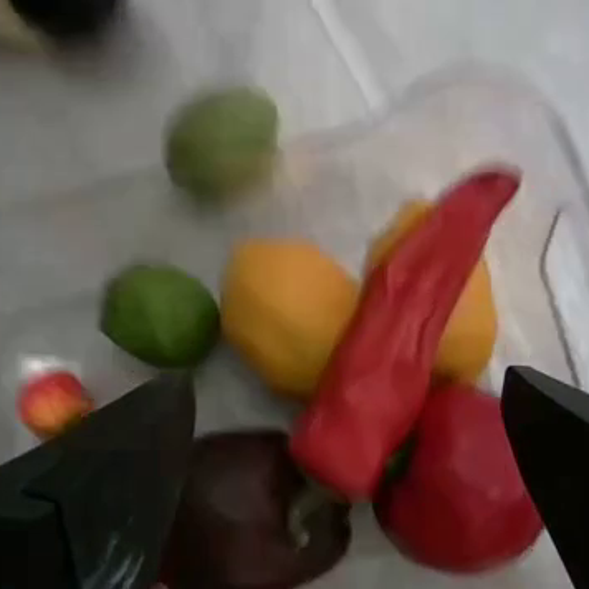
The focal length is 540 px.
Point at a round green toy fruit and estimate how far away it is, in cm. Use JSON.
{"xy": [158, 306], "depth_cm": 21.7}
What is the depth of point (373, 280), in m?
0.18
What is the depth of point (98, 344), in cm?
27.3
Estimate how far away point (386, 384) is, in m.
0.17
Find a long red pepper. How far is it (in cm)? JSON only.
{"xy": [356, 421], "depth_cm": 16.8}
